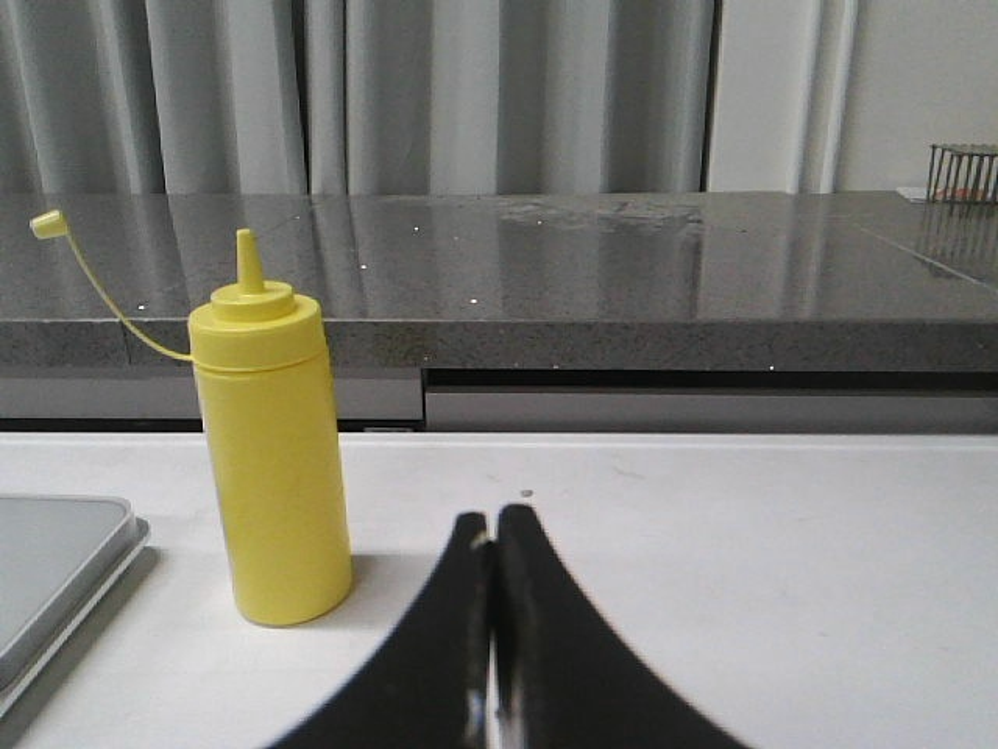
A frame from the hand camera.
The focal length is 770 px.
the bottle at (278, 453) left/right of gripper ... left
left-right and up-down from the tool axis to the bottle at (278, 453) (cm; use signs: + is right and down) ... -10.7, 10.0
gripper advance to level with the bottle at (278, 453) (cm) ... 22.6
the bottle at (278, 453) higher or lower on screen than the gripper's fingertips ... higher
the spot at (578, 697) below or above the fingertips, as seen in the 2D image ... below
